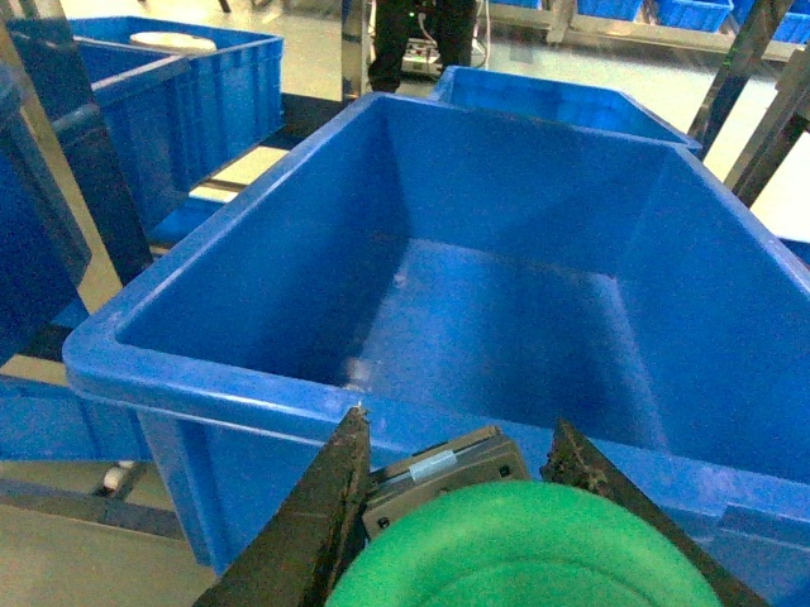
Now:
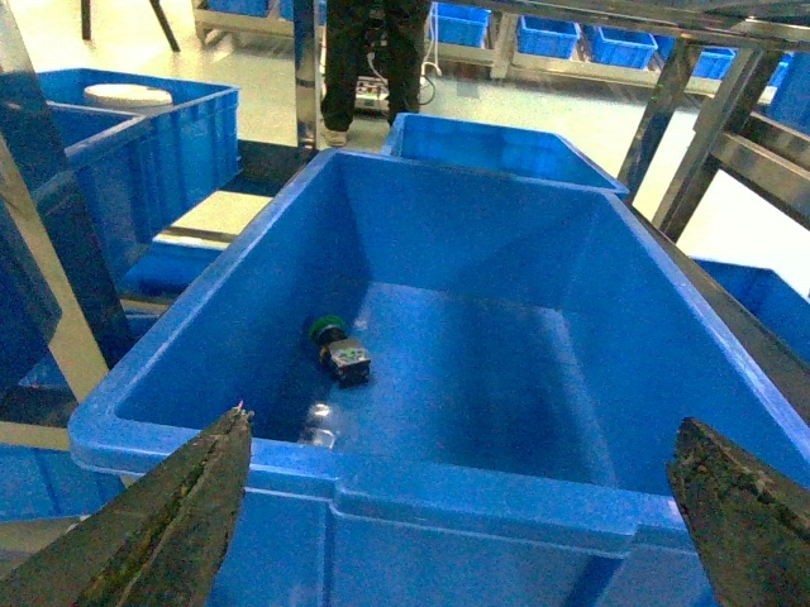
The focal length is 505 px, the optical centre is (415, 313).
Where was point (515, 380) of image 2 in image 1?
[562, 346]
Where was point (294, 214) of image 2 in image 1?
[330, 152]
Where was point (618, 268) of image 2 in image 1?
[686, 228]
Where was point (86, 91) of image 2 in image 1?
[131, 38]
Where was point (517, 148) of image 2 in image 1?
[574, 105]
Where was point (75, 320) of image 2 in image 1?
[98, 254]
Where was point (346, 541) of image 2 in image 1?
hidden
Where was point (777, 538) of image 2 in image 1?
on the gripper
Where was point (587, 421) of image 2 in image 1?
[641, 395]
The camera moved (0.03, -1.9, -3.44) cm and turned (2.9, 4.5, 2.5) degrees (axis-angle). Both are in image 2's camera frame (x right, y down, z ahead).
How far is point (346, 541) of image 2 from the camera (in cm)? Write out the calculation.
Same point in image 1: hidden, so can't triangulate
Depth by eye ≈ 22.3 cm
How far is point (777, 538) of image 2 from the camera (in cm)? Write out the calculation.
Same point in image 1: it moves with the camera, so can't triangulate
Depth by eye ≈ 7.4 cm
